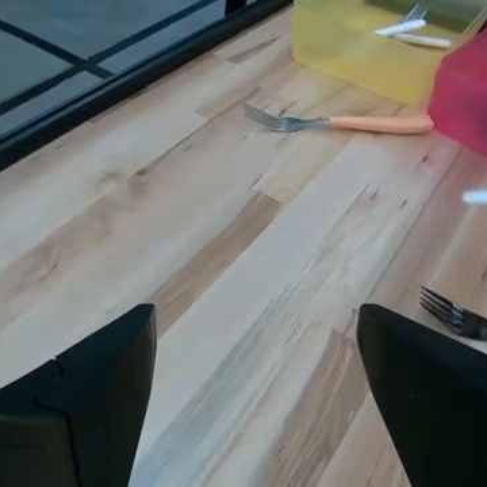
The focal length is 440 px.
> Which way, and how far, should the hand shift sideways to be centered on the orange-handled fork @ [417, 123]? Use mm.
199 right
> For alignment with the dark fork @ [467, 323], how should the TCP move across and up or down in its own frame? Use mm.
172 right / 106 down
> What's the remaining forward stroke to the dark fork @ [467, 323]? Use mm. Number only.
185
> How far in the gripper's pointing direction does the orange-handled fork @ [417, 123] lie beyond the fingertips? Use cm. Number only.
38.4
